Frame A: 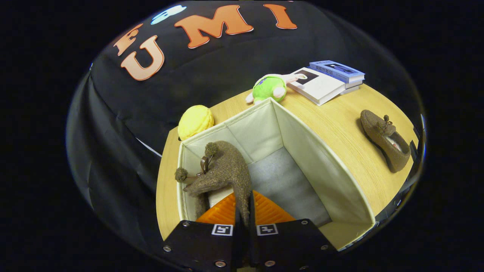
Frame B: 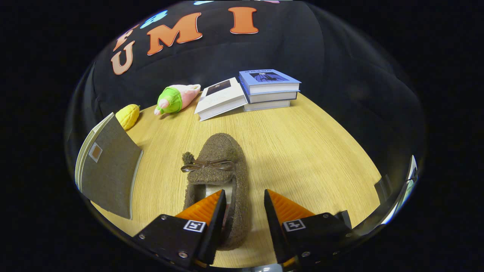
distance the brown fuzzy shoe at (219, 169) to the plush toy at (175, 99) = 375 mm.
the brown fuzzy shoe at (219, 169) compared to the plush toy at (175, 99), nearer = The brown fuzzy shoe.
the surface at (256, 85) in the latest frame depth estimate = 302 mm.
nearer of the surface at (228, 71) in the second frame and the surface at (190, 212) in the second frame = The surface at (190, 212) in the second frame.
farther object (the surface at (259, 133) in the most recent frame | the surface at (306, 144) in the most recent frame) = The surface at (259, 133) in the most recent frame.
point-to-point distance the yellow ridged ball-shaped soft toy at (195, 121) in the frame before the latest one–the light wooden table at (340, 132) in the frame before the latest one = 485 mm.
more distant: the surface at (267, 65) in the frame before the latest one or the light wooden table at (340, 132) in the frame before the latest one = The surface at (267, 65) in the frame before the latest one.
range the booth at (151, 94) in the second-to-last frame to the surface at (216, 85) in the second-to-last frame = 430 mm.
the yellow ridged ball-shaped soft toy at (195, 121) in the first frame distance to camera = 433 mm.
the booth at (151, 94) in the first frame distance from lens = 557 mm.
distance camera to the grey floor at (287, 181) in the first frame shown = 259 mm.
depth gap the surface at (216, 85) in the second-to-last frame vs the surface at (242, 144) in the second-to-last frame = 368 mm.
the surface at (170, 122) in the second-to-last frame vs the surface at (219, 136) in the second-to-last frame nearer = The surface at (219, 136) in the second-to-last frame.
